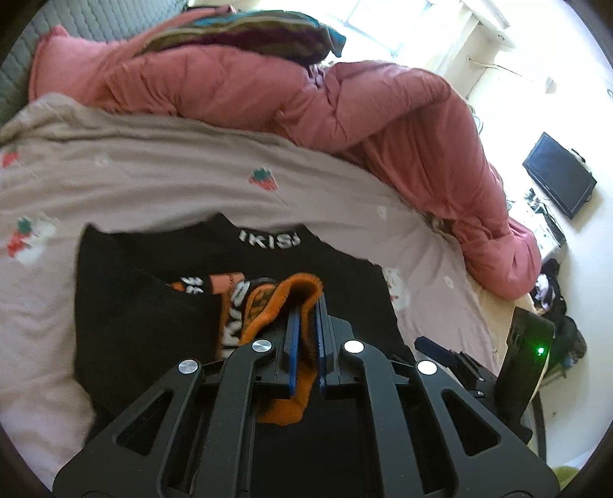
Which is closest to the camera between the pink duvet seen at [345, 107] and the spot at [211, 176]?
spot at [211, 176]

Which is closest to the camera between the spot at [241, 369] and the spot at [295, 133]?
spot at [241, 369]

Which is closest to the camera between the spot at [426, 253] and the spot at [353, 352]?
spot at [353, 352]

